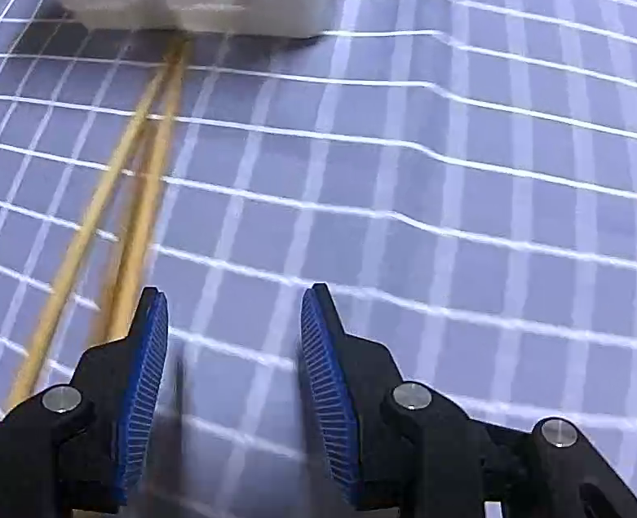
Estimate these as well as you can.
Judging by eye, pixel (390,396) is 8.4 centimeters from the camera.
Judging by eye, pixel (327,336) is 10.7 centimeters from the camera.
Judging by eye, pixel (483,448) is 8.0 centimeters from the camera.
Judging by eye, pixel (624,275) is 16.0 centimeters from the camera.
Judging by eye, pixel (282,289) is 17.1 centimeters from the camera.
Judging by eye, pixel (435,99) is 18.8 centimeters from the camera.
The depth of pixel (73,137) is 20.1 centimeters.
A straight line from pixel (624,275) to pixel (390,396) would be 12.6 centimeters long.
